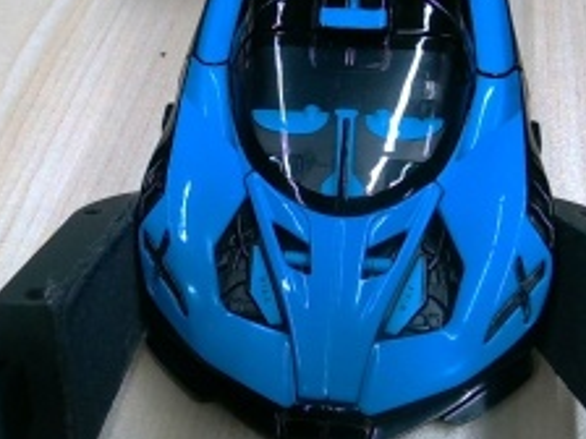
[request] Checking: how far is the spot at pixel [66, 435] from my camera right now? Reply in plain English.
[reply] It's roughly 2.6 inches from the lens.
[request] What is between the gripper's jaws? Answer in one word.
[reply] Car
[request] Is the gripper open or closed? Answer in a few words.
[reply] Open, with jaws apart
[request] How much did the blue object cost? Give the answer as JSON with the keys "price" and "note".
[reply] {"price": null, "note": "The price can't be told from the photo."}
[request] Does the spot at pixel [48, 429] lie beyond 2 inches of the camera? (yes/no)
[reply] Yes
[request] distance camera the car at [344, 178]
Reply in plain English.
[reply] The camera is 3.3 inches from the car at [344, 178].
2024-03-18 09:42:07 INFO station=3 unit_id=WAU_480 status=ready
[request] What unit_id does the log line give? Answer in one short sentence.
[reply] The unit_id is WAU_480.
